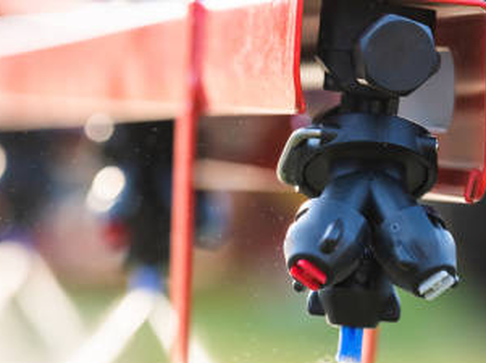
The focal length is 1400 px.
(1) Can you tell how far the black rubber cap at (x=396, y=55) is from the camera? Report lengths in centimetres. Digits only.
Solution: 53.4
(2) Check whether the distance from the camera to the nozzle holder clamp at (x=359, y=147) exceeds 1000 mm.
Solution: no
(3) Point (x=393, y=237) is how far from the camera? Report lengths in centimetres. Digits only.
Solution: 53.9
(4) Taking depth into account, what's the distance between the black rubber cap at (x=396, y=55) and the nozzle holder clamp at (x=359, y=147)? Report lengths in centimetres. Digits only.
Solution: 4.4
